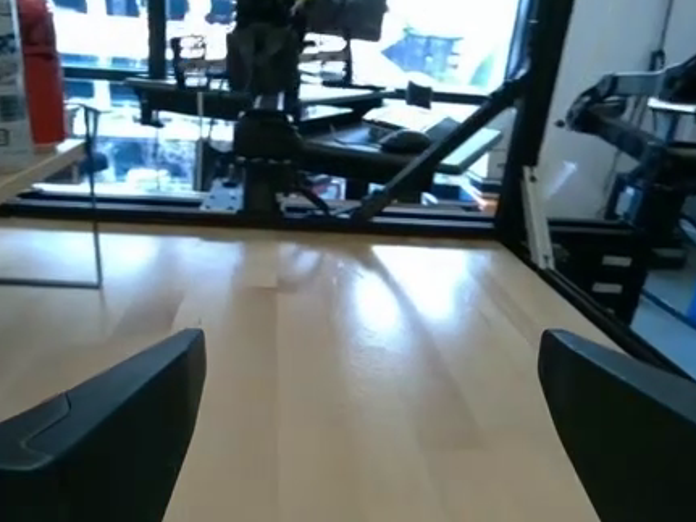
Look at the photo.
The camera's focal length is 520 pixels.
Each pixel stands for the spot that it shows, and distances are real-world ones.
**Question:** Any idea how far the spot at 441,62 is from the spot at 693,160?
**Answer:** approximately 309.8 centimeters

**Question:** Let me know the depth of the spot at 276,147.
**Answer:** approximately 68.6 centimeters

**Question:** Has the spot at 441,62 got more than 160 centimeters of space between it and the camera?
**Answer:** yes

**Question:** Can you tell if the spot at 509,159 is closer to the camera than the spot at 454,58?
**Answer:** yes

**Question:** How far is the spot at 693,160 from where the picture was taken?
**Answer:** approximately 77.1 centimeters

